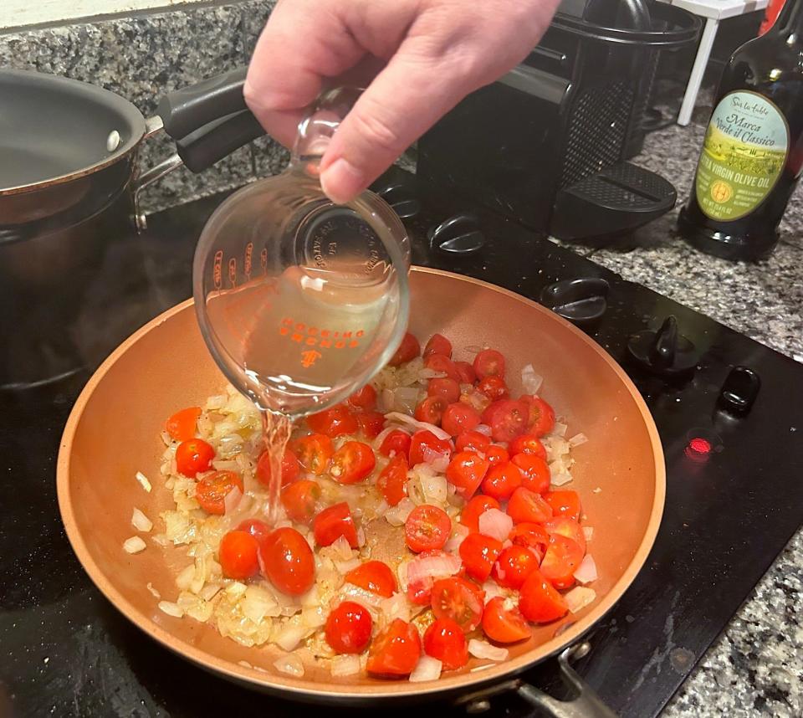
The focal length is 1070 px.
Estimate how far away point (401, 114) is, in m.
0.36
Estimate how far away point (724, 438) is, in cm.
50.6
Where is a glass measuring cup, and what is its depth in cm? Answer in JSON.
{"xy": [303, 281], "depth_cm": 46.0}
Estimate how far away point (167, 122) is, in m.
0.51
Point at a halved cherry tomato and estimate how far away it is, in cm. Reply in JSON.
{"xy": [288, 561], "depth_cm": 43.0}
